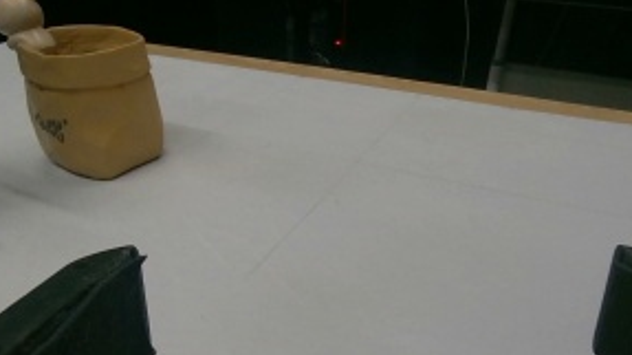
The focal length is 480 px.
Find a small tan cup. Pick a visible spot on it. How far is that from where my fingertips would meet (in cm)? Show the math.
Where the fingertips would meet: pixel (369, 279), depth ≈ 11.2 cm
Small tan cup: pixel (93, 109), depth ≈ 27.9 cm
Ahead = object depth - fingertip depth = 27.9 - 11.2 = 16.7 cm
Right of the fingertips ≈ -14.8 cm
Down from the fingertips ≈ -9.0 cm
Total distance = √(ahead² + right² + down²) = √(16.7² + (-14.8)² + (-9.0)²) = 24.1 cm
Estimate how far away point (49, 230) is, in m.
0.259
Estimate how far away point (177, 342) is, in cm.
19.6
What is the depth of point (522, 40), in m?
1.558
